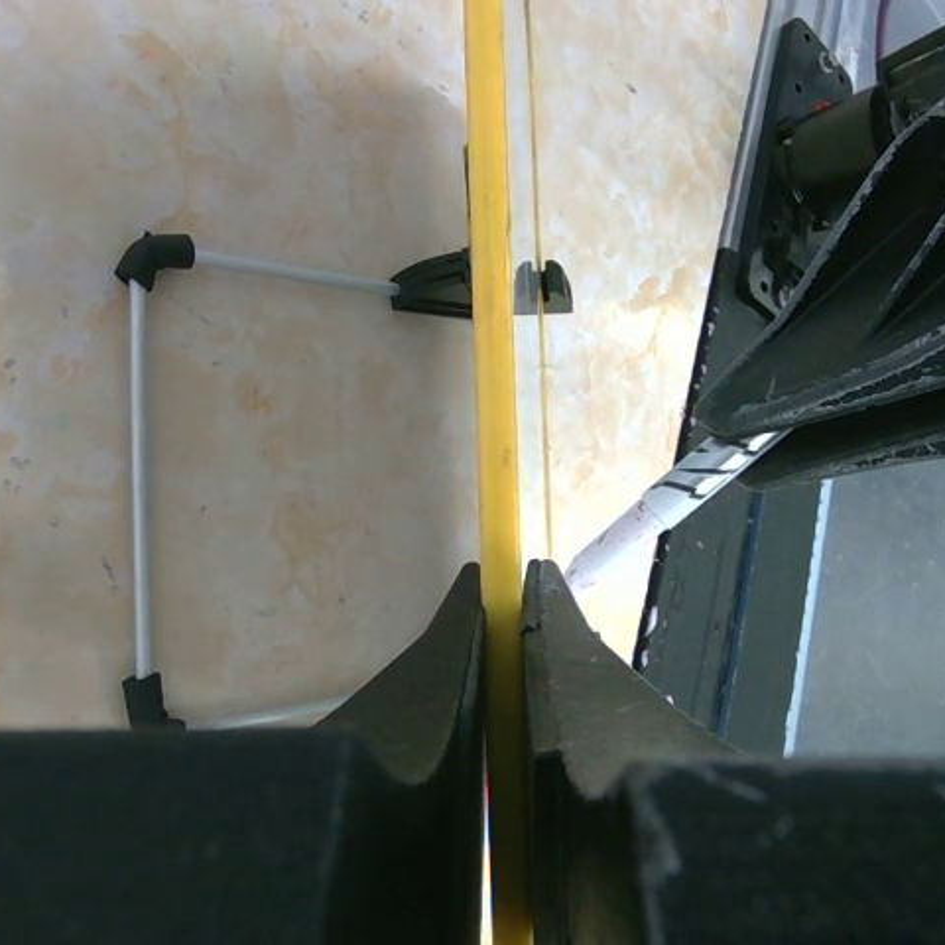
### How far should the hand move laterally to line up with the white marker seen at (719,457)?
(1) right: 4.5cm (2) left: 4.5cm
(1) right: 4.5cm

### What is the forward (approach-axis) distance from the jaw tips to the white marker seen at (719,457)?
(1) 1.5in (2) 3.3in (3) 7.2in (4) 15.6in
(1) 1.5in

